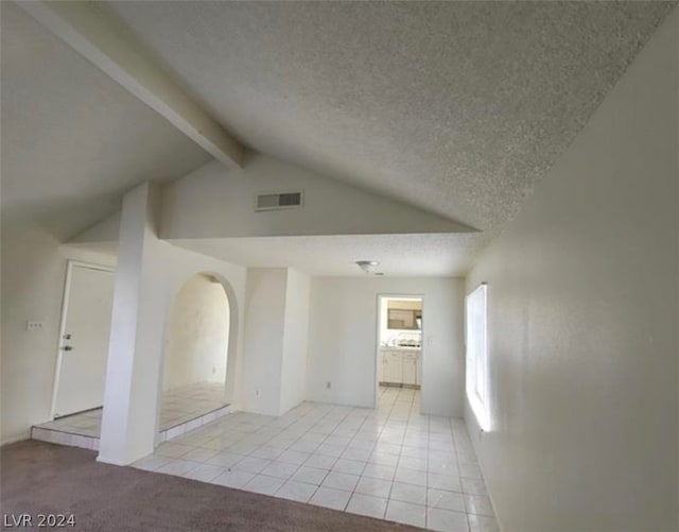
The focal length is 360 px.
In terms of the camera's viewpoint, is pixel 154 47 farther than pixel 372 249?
No

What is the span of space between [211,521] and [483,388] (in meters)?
2.61

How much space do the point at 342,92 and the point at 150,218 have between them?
9.19 ft

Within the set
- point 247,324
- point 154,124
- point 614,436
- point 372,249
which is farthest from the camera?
point 247,324

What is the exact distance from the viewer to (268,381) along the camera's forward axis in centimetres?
532

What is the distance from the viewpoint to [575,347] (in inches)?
51.3

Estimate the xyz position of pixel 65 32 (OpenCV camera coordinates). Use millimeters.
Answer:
(-1302, -1108, 1691)

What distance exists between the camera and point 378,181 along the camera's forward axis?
2.72 m

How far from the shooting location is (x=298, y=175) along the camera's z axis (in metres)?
3.31

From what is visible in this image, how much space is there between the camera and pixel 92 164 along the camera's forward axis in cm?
324

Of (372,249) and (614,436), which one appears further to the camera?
(372,249)

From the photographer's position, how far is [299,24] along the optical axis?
1354mm

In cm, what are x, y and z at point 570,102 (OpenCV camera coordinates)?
(78, -56, 121)

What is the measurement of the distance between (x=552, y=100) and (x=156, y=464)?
4.19 m

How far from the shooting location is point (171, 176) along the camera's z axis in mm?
3713

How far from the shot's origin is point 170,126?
3061mm

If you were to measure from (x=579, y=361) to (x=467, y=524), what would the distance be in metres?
2.11

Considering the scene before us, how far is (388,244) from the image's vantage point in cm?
340

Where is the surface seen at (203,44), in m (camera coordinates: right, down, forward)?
(-0.67, -1.09, 1.76)

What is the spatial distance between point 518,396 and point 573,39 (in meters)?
1.84

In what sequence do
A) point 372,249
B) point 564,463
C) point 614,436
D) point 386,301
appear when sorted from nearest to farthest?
point 614,436 → point 564,463 → point 372,249 → point 386,301

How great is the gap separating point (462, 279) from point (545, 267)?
4.22 meters

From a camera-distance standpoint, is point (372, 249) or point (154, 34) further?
point (372, 249)
